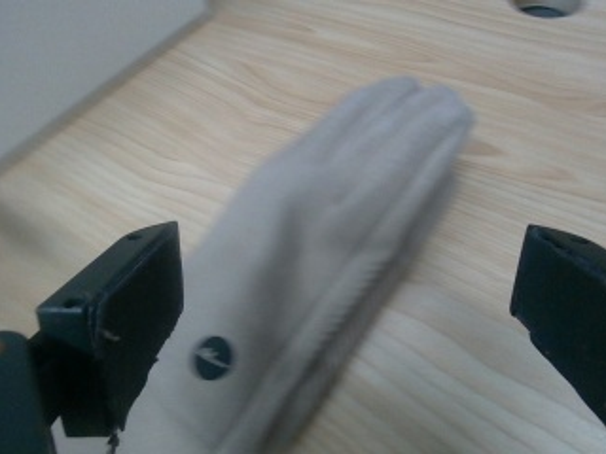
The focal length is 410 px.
camera to the spot at (x=374, y=182) distance pls
No need to be exact. Don't use digits.
one hundred eighty millimetres
camera to the glove near (x=322, y=256) distance pls
No need to be exact. Don't use digits.
one hundred seventy-one millimetres
camera to the spot at (x=442, y=326) distance pls
No need to be exact. Don't use digits.
one hundred seventy-three millimetres
camera to the spot at (x=175, y=95) distance pls
No need to be exact. Don't use digits.
two hundred ninety-three millimetres
camera to the spot at (x=281, y=388) distance pls
No need to be exact. Don't use digits.
one hundred fifty-three millimetres
camera to the spot at (x=427, y=326) distance pls
No need to be exact. Don't use digits.
one hundred seventy-four millimetres
